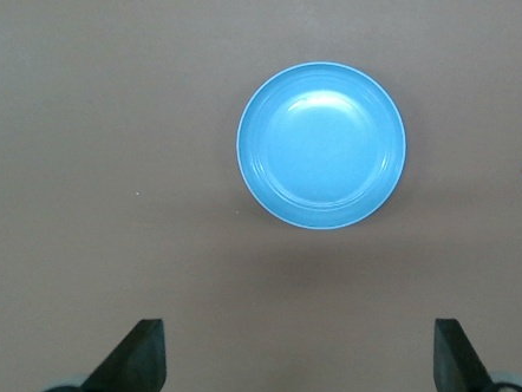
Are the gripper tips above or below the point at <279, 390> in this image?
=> above
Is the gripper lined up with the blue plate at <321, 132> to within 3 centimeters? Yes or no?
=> no
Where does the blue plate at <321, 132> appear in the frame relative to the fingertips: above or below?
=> above
